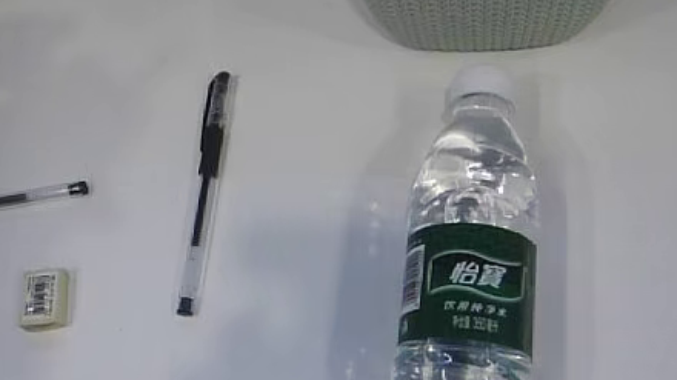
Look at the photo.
Is the small white barcoded block at (48, 286) broader than 10 millimetres? Return a boolean.
Answer: True
Horizontal position check: is the small white barcoded block at (48, 286) right or left of the bottle cap at (476, 79) in the image?
Answer: Left
The barcode label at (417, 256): which way does the small white barcoded block at (48, 286) have to move to get there, right or left?
Answer: Right
Which direction on screen, down or up, brings the bottle cap at (476, 79) to the small white barcoded block at (48, 286)?
Answer: Down
Measured from the bottle cap at (476, 79), is the barcode label up or down in the camera frame?
Answer: Down
